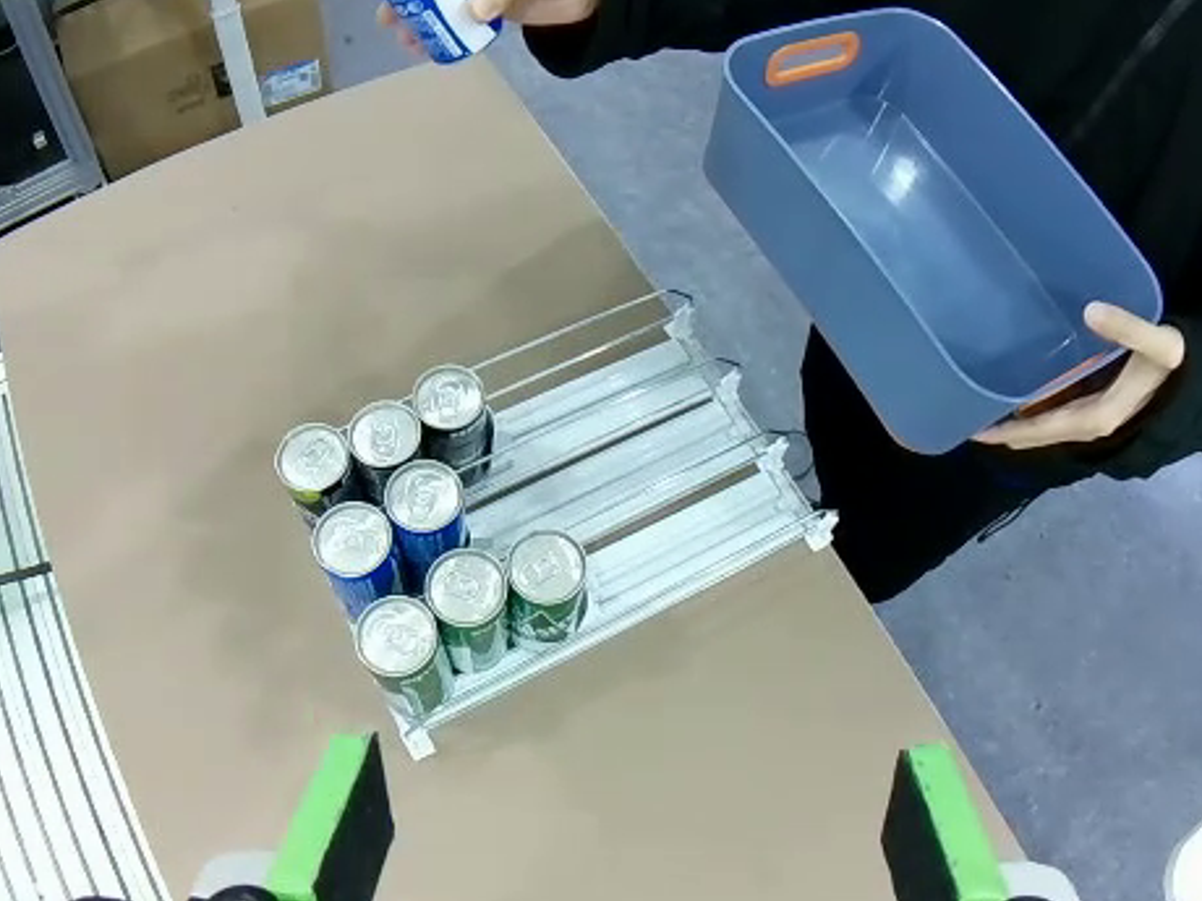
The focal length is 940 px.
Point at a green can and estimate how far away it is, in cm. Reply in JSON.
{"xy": [550, 562], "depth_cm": 59.5}
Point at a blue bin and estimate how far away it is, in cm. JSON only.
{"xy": [926, 223], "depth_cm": 62.3}
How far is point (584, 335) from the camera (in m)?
0.83
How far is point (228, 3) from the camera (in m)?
1.60
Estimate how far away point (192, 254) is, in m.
0.83
